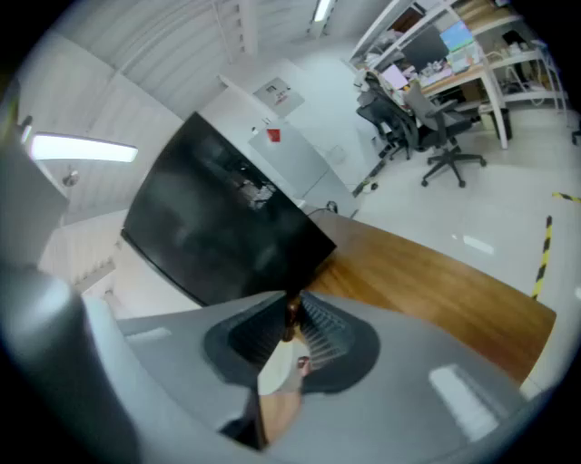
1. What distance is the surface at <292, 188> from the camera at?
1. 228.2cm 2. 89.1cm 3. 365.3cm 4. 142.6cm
4
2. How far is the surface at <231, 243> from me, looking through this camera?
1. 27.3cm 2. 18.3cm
1
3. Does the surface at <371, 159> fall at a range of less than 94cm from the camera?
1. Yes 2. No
2
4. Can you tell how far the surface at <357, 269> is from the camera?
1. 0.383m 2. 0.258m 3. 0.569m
2
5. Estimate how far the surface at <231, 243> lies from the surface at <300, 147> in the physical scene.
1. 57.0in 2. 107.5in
1
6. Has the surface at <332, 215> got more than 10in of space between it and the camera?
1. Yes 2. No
1
